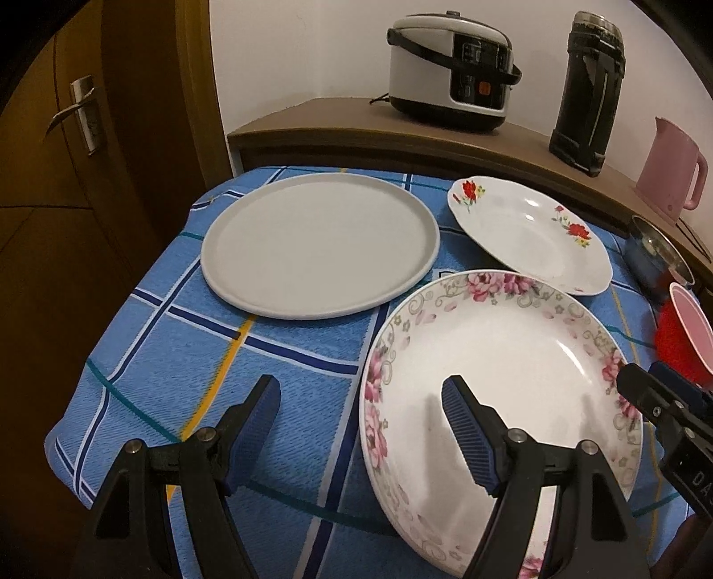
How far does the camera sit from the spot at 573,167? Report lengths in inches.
12.5 in.

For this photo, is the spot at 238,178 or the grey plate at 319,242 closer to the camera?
The grey plate at 319,242.

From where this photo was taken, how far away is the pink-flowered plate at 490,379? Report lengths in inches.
5.5 in.

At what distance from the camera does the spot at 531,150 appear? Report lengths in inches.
13.1 in.

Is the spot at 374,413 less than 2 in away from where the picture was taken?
No.

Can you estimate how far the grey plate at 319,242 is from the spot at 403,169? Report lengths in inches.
8.3 in.

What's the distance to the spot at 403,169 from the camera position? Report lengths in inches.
13.6 in.

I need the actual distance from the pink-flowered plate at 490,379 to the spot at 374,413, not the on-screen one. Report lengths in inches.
2.9 in.

